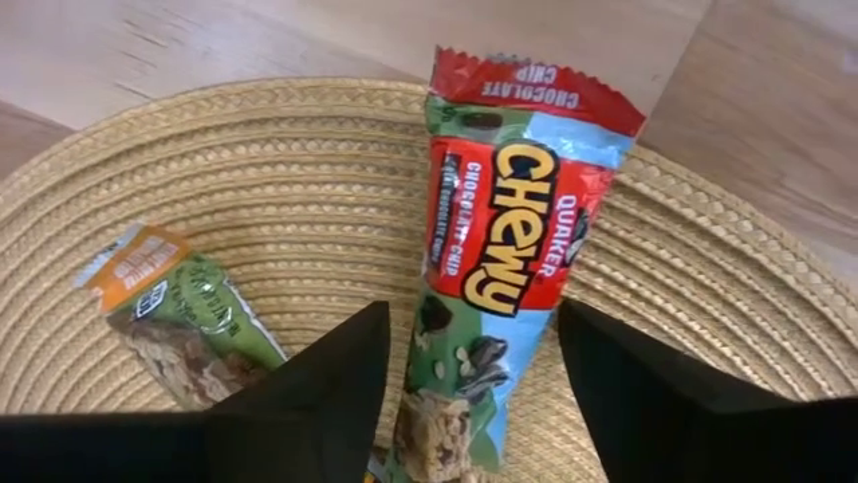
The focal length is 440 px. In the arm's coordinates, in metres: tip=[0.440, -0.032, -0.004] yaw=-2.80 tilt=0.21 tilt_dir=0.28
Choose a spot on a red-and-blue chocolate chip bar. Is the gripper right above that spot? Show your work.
Red-and-blue chocolate chip bar: pixel (503, 255)
Where the gripper would land: (476, 316)
Gap right in the picture ≈ 0.006 m
Gap up in the picture ≈ 0.023 m
Picture right, in the arm's axes = (cos(yaw), sin(yaw)) = (cos(-2.80), sin(-2.80)) = (-0.942, -0.335)
Picture up, in the arm's axes = (-sin(yaw), cos(yaw)) = (0.335, -0.942)
Move = gap right × picture right + gap up × picture up = 0.006 × (-0.942, -0.335) + 0.023 × (0.335, -0.942) = (0.002, -0.024) m
Target = tip + move = (0.440, -0.032) + (0.002, -0.024) = (0.442, -0.056) m
Length of the move = √(0.002² + (-0.024)²) = 0.024 m
Lined up (within 0.02 m)? 0.024 ≥ 0.02, so no
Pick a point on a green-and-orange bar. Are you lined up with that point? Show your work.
Green-and-orange bar: pixel (181, 315)
Where the gripper would land: (476, 316)
Gap right in the picture ≈ -0.071 m
Gap up in the picture ≈ 0.001 m
Picture right, in the arm's axes = (cos(yaw), sin(yaw)) = (cos(-2.80), sin(-2.80)) = (-0.942, -0.335)
Picture up, in the arm's axes = (-sin(yaw), cos(yaw)) = (0.335, -0.942)
Move = gap right × picture right + gap up × picture up = -0.071 × (-0.942, -0.335) + 0.001 × (0.335, -0.942) = (0.067, 0.023) m
Target = tip + move = (0.440, -0.032) + (0.067, 0.023) = (0.507, -0.009) m
Length of the move = √(0.067² + 0.023²) = 0.071 m
Lined up (within 0.02 m)? 0.071 ≥ 0.02, so no
